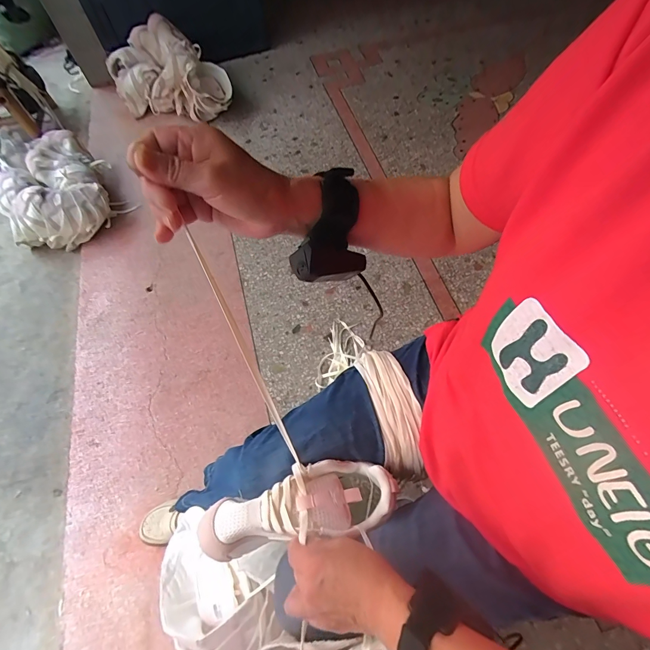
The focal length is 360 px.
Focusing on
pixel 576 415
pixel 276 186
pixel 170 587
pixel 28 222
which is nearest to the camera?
pixel 576 415

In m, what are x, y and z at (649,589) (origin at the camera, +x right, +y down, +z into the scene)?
(0.178, 0.145, 0.199)

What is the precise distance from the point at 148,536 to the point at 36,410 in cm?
58.3

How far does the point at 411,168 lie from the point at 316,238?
1384 mm

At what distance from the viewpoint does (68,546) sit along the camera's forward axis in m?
0.86

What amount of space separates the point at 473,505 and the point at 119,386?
101.0 cm

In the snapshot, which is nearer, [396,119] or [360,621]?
[360,621]

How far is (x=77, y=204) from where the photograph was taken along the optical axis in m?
1.40

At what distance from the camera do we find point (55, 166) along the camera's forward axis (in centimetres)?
158.3

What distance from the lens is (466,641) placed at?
0.862ft

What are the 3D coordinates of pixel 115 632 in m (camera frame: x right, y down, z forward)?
(-0.445, 0.653, 0.772)

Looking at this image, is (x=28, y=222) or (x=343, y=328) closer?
(x=343, y=328)

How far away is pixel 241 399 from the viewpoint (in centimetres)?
97.9

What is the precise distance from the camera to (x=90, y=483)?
3.012ft

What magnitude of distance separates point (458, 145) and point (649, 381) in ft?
5.74

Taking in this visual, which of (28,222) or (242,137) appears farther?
(242,137)

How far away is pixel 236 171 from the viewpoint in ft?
0.88

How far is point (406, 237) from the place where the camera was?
0.36m

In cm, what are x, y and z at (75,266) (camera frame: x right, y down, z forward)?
(-102.3, -24.1, 149.1)

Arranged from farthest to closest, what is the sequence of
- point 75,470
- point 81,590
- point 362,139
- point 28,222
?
point 362,139, point 28,222, point 75,470, point 81,590

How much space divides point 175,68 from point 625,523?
2722 mm

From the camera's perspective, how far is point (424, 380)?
485mm

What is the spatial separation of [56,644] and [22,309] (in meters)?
1.13
